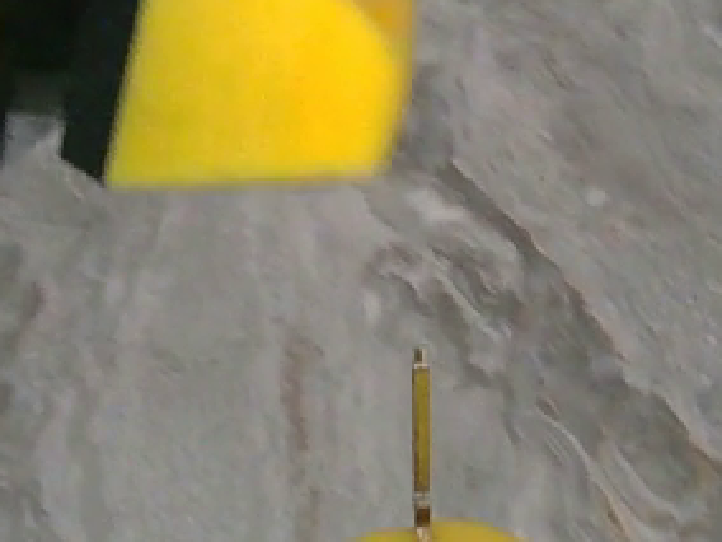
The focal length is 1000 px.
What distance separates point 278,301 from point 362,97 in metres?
0.374

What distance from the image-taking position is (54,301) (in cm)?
56.1

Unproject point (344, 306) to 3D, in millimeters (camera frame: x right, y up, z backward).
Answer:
(-7, -16, -473)

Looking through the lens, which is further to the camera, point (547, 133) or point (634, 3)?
point (634, 3)

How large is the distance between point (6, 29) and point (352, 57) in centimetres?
6.6

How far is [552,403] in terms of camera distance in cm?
39.2

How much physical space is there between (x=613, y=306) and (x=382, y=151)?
30.8 centimetres

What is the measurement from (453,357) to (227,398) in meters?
0.108

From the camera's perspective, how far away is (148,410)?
0.476 meters

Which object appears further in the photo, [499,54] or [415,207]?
[499,54]

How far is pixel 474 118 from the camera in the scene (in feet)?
1.739

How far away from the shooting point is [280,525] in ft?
1.328

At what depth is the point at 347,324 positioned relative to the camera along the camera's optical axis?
0.464 m

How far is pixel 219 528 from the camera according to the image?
16.37 inches

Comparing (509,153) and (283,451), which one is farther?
(509,153)

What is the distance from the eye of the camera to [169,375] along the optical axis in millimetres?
487

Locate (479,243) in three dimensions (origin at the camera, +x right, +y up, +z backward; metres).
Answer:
(0.056, 0.014, -0.467)

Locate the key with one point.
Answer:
(420,444)
